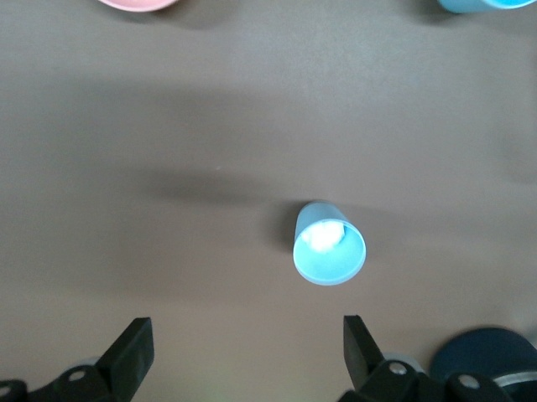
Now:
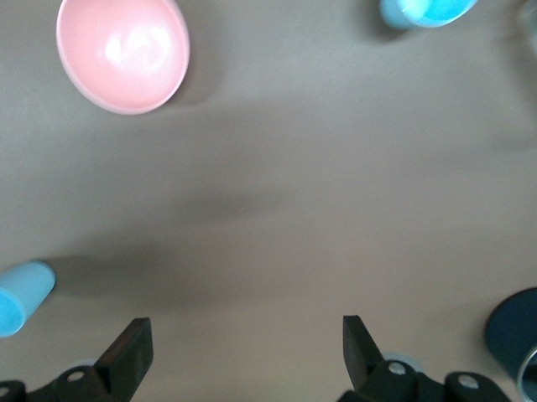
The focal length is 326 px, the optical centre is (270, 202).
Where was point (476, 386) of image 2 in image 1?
on the gripper
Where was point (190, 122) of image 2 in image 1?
[185, 49]
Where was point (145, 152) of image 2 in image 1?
[122, 70]
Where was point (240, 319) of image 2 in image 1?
[183, 290]
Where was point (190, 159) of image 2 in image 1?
[173, 93]
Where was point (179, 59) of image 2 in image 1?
out of view
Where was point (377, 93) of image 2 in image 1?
[401, 78]
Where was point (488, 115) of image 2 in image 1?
[506, 136]
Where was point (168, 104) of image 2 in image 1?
[164, 17]
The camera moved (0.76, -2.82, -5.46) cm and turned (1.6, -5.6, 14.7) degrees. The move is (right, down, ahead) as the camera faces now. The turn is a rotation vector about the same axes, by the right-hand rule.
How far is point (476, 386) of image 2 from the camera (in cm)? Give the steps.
Match in image 1: it moves with the camera, so can't triangulate
Depth ≈ 9.2 cm
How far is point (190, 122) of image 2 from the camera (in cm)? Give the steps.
Match in image 1: (185, 49)
Lens distortion: small
Corrected for the turn = (185, 49) rotated by (-1.6, 5.6, -14.7) degrees = (185, 85)
Parallax in y = 85 - 122 = -37 px
Pixels from centre = 85 - 202 = -117 px
Depth = (focal length * move down - pixels from centre * move ahead) / parallax = (326 * (-2.82) - (-117) * (-5.46)) / (-37) = (-919.32 - 638.82) / (-37) = -1558.14 / (-37) = 42.1 cm
